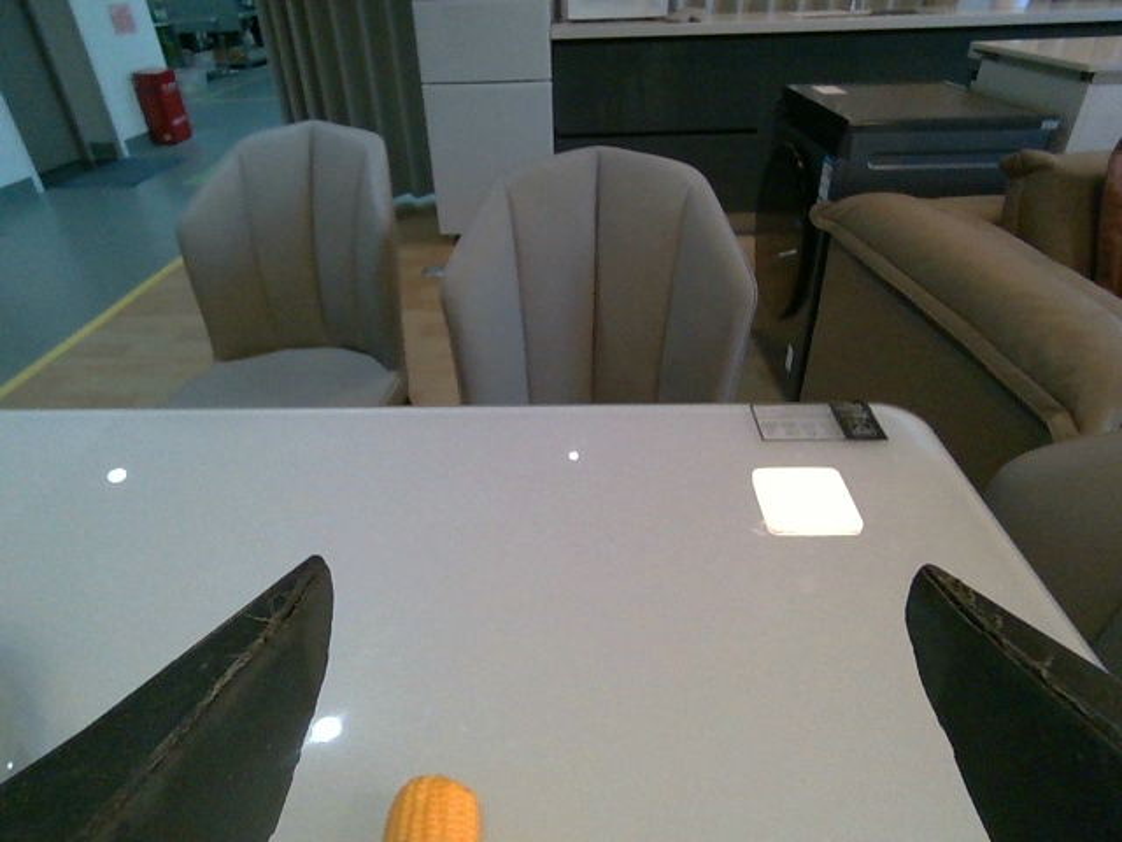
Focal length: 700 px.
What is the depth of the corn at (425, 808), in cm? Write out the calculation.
True size ≈ 4.3 cm
Edges: (391, 808), (477, 808)
Size in the image = 477 − 391 = 86 px
Depth = focal length × true size / size in the image = 700 × 4.3 / 86 = 35.0 cm
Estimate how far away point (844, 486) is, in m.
0.704
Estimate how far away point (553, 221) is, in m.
1.018
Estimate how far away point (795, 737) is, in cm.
46.7
